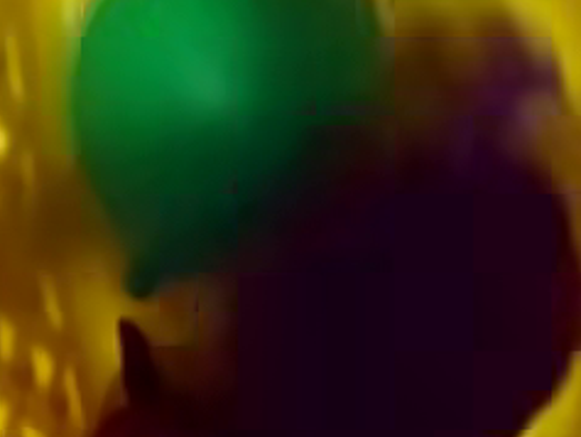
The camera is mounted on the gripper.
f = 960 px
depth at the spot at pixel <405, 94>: 0.22 meters.
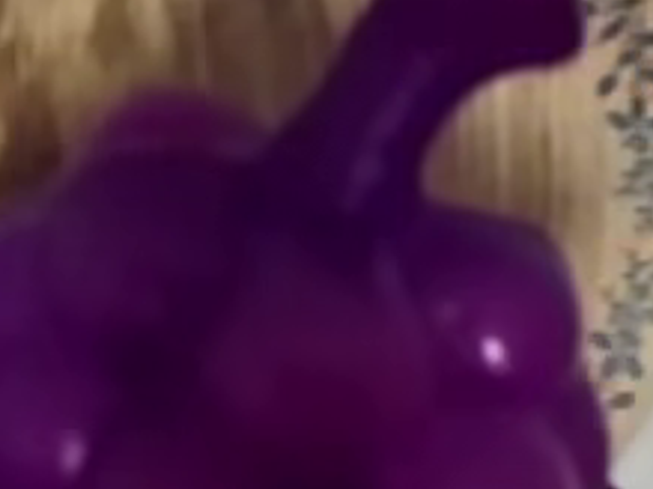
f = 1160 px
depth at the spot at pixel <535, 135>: 0.33 meters.
